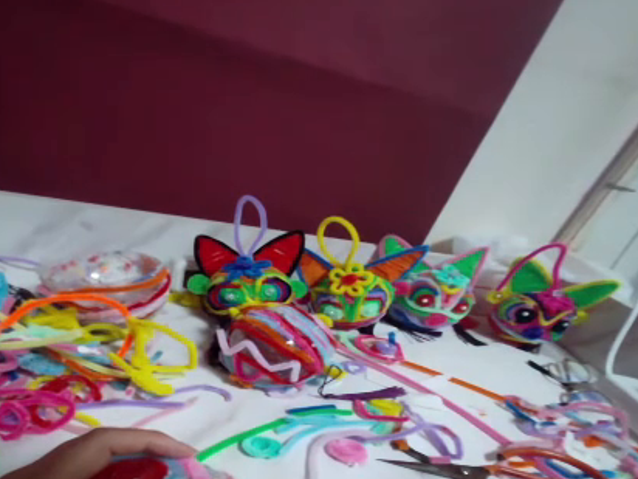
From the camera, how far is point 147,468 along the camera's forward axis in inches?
6.59

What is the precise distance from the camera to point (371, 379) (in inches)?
16.89

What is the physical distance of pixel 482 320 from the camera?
63.9cm

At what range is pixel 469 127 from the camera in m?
0.626

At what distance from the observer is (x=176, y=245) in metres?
0.546

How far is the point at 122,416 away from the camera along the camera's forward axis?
29.2cm

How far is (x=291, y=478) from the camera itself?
0.267m

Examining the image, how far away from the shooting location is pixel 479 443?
14.01 inches

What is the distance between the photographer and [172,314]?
47.6cm
